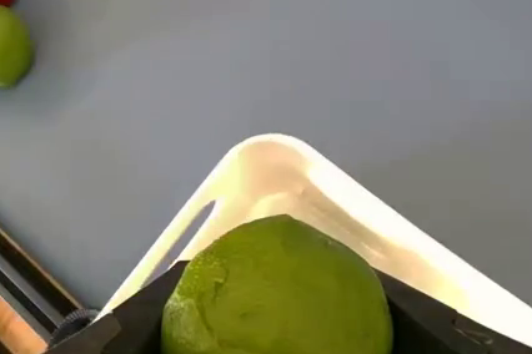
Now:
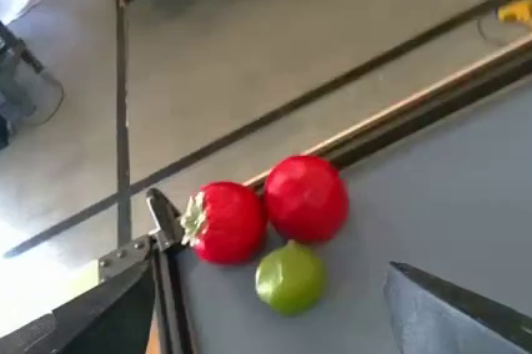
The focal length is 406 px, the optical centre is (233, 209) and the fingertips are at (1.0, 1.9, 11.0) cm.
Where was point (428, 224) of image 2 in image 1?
out of view
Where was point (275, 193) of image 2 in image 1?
out of view
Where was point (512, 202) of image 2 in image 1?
out of view
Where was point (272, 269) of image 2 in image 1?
out of view
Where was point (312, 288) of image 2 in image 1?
[13, 38]
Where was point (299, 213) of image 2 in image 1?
out of view
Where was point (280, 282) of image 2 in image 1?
out of view
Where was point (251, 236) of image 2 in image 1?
out of view
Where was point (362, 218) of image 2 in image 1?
out of view
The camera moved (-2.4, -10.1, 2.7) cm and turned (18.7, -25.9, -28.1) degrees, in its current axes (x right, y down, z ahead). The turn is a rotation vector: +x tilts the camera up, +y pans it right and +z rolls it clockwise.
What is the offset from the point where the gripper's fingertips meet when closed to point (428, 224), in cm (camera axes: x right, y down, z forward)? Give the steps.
Same point in image 1: out of view, so can't triangulate
Depth ≈ 31.4 cm
Right of the camera = (x − centre x) × depth / focal length = (428 − 233) × 31.4 / 406 = 15.1 cm
Down from the camera = (y − centre y) × depth / focal length = (224 − 209) × 31.4 / 406 = 1.2 cm
Offset = (right, down, depth) − fingertips = (15.1, 1.2, 31.4) − (1.0, 1.9, 11.0) = (14.1, -0.7, 20.4) cm
Would closing now pinch that exact spot? no
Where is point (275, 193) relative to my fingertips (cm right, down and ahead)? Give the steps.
Same point in image 1: out of view, so can't triangulate
Depth ≈ 32.2 cm
Right of the camera = (x − centre x) × depth / focal length = (275 − 233) × 32.2 / 406 = 3.3 cm
Down from the camera = (y − centre y) × depth / focal length = (193 − 209) × 32.2 / 406 = -1.3 cm
Offset = (right, down, depth) − fingertips = (3.3, -1.3, 32.2) − (1.0, 1.9, 11.0) = (2.3, -3.2, 21.2) cm
Would closing now pinch that exact spot? no
